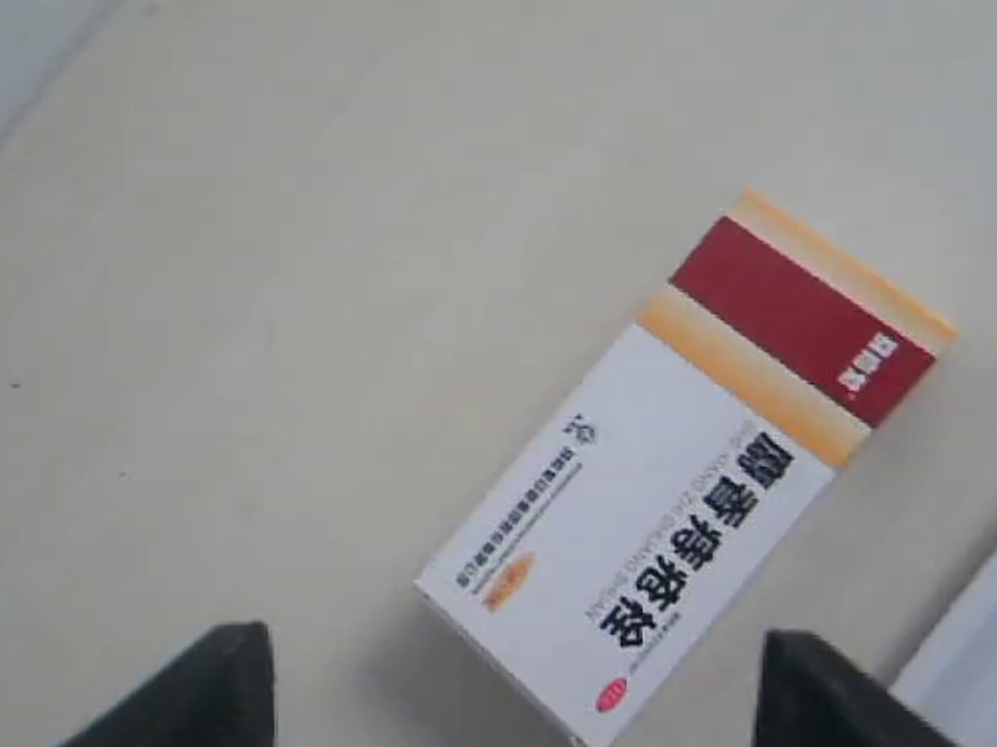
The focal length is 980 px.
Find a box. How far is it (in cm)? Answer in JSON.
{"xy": [679, 483], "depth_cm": 22.6}
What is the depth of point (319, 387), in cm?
29.4
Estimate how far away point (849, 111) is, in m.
0.26
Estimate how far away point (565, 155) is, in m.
0.29
